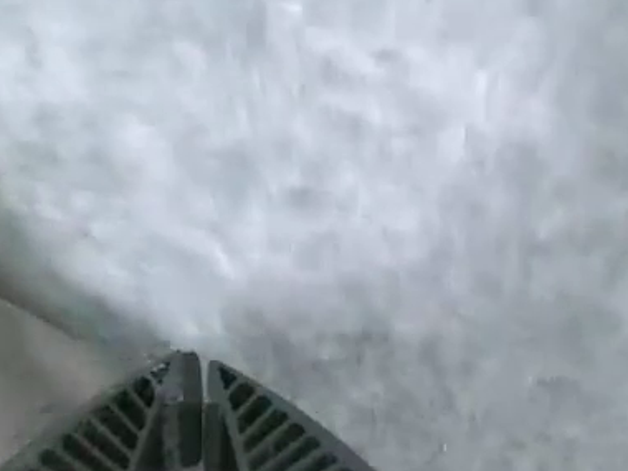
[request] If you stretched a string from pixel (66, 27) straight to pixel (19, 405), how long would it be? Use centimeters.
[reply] 7.0 centimeters
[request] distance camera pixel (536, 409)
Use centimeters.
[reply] The camera is 15.0 centimeters from pixel (536, 409).
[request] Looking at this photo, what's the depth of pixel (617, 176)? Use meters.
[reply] Roughly 0.152 meters from the viewpoint.
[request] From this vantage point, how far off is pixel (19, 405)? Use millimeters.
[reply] It's 130 millimeters away.
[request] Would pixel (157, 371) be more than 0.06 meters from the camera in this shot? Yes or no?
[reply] Yes.
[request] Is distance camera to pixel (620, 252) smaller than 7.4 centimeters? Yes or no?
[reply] No.
